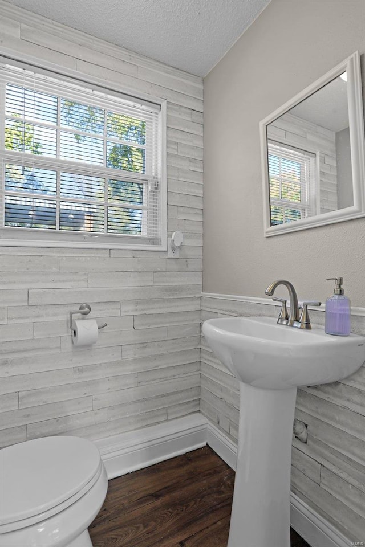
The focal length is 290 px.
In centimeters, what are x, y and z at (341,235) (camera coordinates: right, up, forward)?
(62, 15, 114)

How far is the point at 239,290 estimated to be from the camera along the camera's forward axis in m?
1.70

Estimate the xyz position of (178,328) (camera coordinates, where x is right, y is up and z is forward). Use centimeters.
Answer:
(-3, -36, 194)

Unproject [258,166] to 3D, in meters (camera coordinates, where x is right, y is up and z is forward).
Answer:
(0.41, 0.58, 1.58)

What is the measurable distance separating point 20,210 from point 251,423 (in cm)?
150

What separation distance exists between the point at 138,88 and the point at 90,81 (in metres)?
0.29

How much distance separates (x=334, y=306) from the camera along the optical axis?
1.05 meters

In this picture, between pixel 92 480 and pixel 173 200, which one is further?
pixel 173 200

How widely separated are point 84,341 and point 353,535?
1361mm

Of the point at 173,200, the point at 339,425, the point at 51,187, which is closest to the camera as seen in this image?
the point at 339,425

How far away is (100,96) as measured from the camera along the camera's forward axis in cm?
176

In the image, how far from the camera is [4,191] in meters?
1.51

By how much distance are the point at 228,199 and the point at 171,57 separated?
98cm

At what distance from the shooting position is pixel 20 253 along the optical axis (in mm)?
1502

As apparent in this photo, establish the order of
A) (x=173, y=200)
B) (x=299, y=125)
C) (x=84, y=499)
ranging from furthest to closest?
(x=173, y=200)
(x=299, y=125)
(x=84, y=499)

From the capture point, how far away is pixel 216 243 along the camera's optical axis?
1906mm

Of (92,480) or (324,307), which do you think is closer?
(92,480)

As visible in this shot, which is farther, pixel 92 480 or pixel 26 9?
pixel 26 9

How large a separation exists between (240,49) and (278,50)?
37cm

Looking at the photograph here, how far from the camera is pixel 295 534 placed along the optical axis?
50.3 inches

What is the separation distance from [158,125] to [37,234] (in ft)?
3.40

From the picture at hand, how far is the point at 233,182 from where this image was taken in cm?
177

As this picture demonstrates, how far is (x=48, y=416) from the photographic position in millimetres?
1553
